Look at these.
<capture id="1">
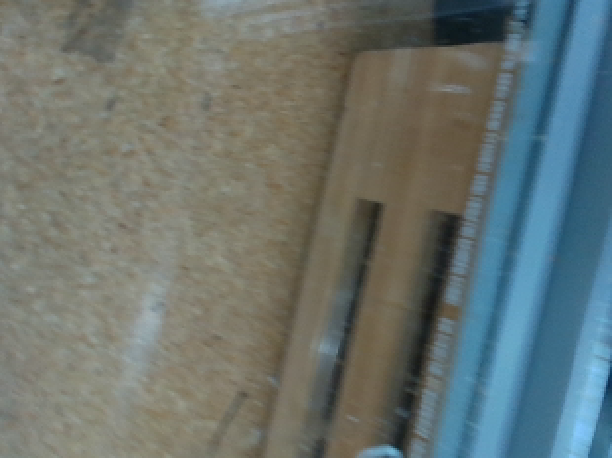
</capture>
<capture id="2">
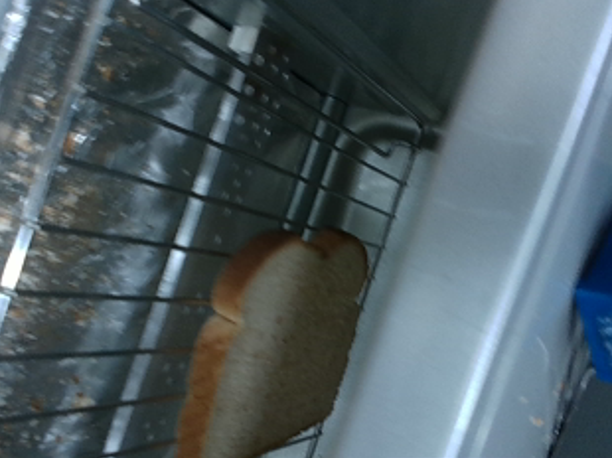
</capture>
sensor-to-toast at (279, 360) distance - 0.245 metres.
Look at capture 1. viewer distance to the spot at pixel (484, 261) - 0.127 metres.
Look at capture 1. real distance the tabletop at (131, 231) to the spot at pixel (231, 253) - 0.030 metres.
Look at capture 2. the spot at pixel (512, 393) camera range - 0.133 metres.
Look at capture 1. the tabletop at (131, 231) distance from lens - 0.141 metres.
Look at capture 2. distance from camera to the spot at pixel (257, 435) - 0.249 metres.
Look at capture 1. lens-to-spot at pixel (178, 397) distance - 0.160 metres.
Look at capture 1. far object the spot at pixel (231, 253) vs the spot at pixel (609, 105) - The spot at pixel (231, 253).
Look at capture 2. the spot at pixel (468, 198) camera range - 0.118 metres.
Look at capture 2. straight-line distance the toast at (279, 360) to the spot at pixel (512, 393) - 0.126 metres.
